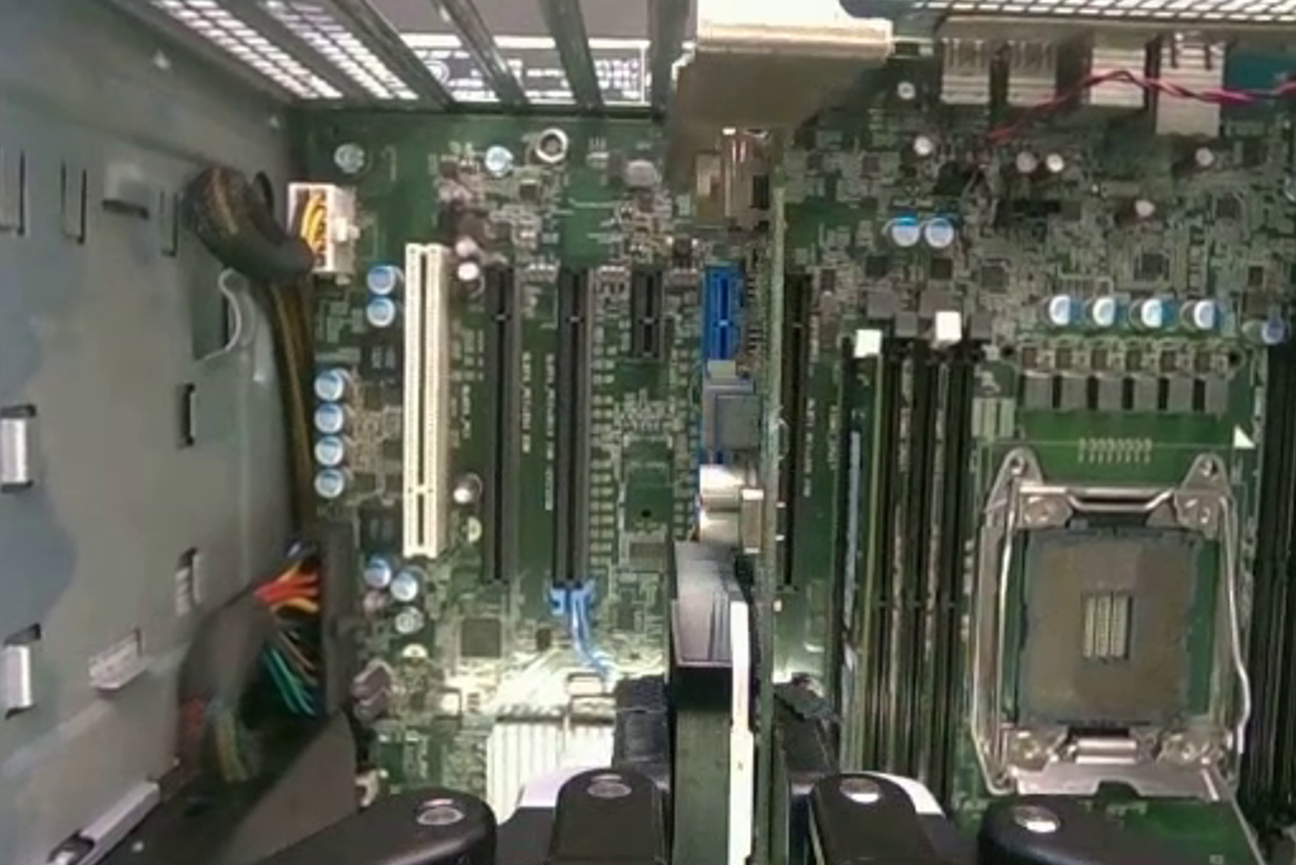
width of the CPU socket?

Measured across, the CPU socket comes to 7.8cm.

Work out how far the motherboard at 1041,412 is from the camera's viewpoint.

The estimated depth of the motherboard at 1041,412 from the camera is 28.6cm.

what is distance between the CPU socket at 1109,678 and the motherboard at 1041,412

Taking depth into account, the CPU socket at 1109,678 and the motherboard at 1041,412 are 8.1cm apart.

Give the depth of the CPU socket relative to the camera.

Measured from the camera, the CPU socket is 29.0cm away.

